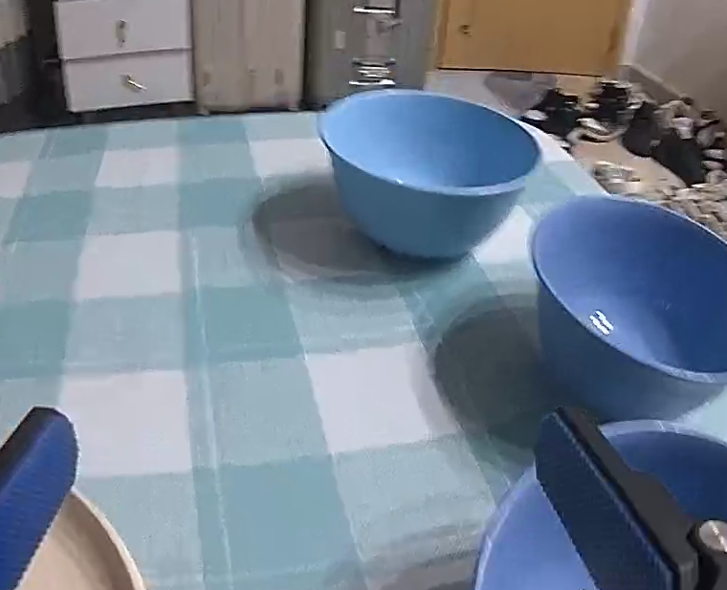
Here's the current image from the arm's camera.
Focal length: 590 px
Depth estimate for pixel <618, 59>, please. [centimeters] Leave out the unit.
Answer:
228.7
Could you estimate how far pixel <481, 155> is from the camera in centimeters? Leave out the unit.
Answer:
47.8
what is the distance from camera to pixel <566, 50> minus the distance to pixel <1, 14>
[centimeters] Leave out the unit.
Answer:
101.2
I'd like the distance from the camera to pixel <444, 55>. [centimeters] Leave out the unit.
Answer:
207.6
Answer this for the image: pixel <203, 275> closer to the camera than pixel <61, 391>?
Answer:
No.
